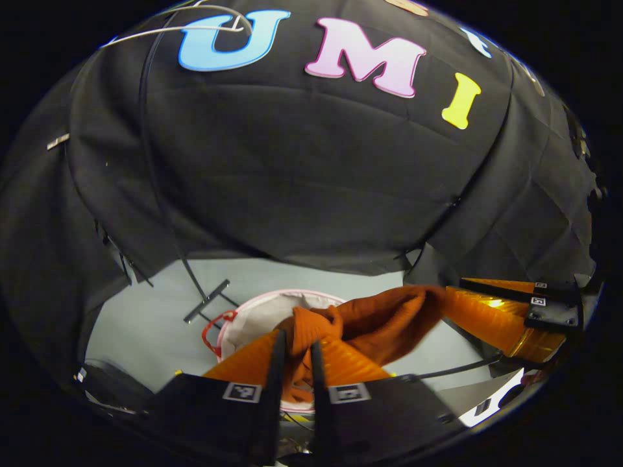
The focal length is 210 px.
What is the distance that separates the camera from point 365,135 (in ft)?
1.859

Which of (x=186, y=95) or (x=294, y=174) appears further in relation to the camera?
(x=294, y=174)

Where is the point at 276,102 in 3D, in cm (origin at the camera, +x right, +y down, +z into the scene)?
(-9.1, -41.8, 46.8)

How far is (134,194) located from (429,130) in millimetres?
1160

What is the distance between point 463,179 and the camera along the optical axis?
74.5 cm

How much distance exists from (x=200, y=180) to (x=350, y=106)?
1.822 ft

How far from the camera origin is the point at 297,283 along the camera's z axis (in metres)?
1.086

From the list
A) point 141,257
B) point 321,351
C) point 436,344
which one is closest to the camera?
point 321,351

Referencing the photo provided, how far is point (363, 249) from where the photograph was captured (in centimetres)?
101.7

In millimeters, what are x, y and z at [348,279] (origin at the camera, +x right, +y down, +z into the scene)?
(210, 298, 1138)

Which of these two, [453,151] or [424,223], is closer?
[453,151]

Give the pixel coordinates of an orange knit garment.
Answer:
[384,321]

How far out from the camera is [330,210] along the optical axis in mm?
793

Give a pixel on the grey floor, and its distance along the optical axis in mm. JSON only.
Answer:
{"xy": [144, 323], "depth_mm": 795}

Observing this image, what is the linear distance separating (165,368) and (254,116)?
4.459 feet

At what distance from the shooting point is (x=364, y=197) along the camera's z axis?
75.8 cm

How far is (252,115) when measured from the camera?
484mm

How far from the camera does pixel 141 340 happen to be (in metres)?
0.719

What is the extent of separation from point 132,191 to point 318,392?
939 mm

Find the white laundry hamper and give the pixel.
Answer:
(264, 311)

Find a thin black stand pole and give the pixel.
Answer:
(189, 269)
